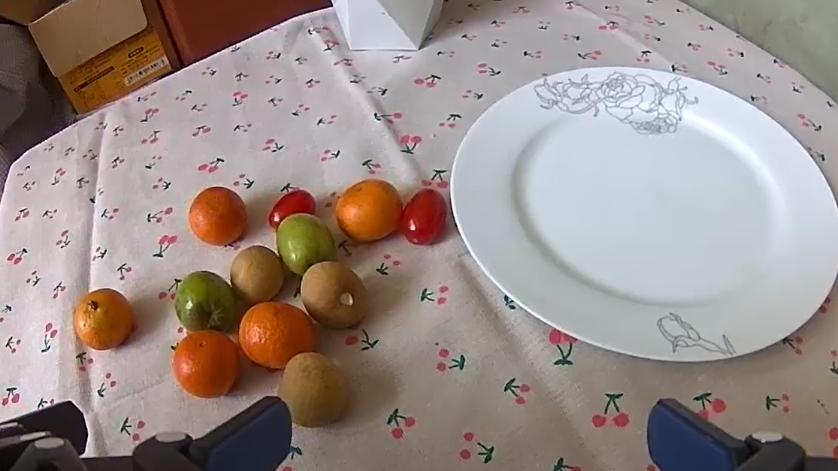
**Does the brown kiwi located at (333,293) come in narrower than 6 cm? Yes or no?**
yes

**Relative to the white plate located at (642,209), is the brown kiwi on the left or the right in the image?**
left

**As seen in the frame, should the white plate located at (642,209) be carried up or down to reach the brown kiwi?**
down

